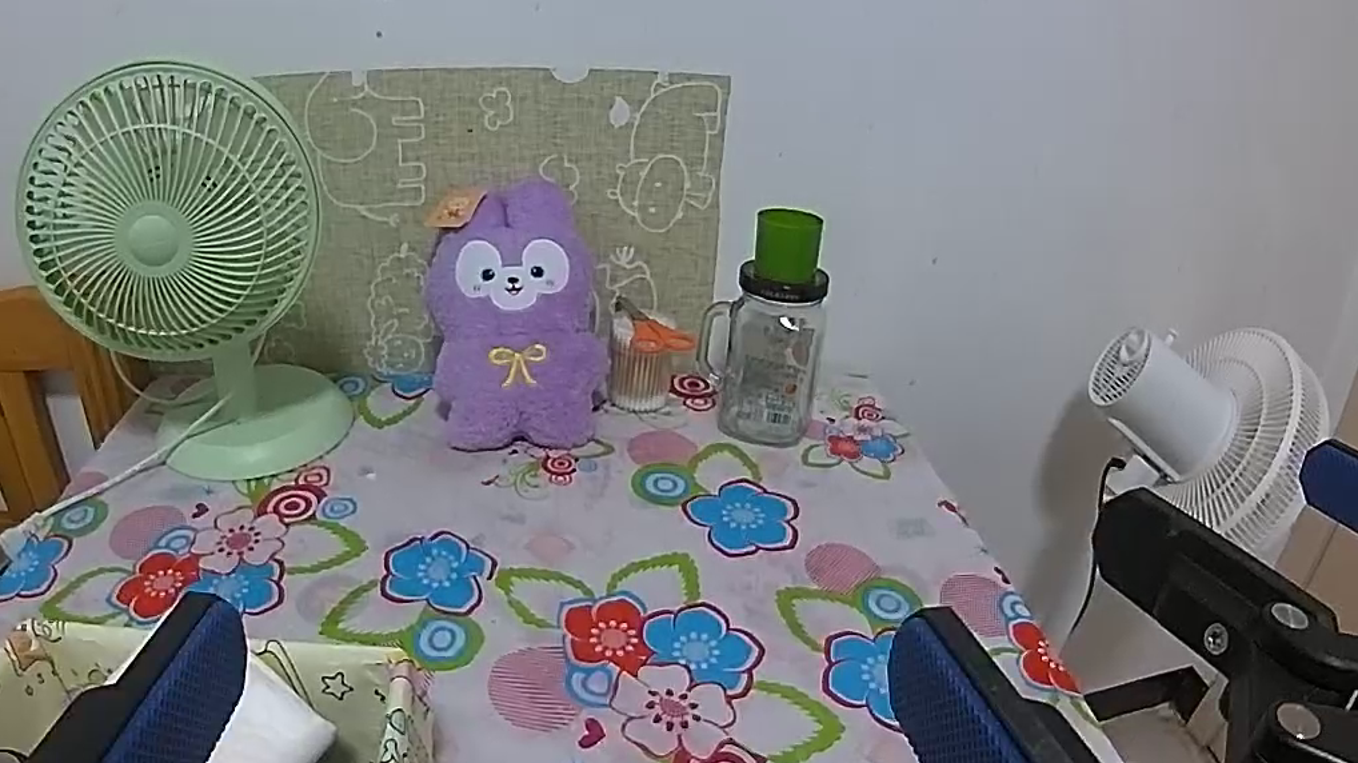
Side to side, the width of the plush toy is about one hundred twenty-four millimetres.
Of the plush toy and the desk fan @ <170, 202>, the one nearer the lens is the desk fan.
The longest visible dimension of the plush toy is two hundred fifteen millimetres.
